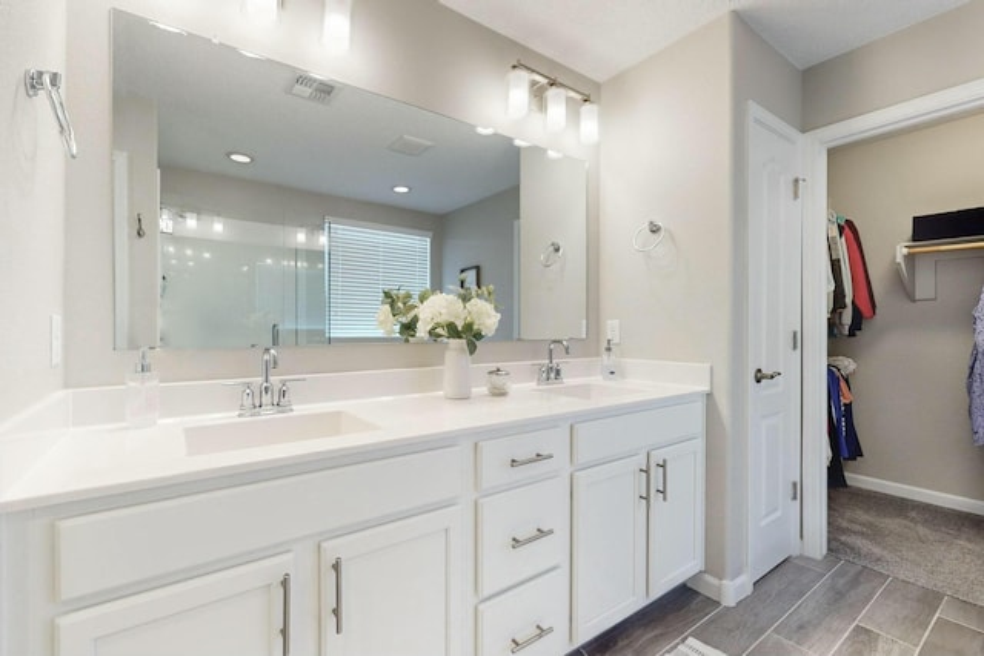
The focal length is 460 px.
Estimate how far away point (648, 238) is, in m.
2.137
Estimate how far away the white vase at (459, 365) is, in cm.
170.0
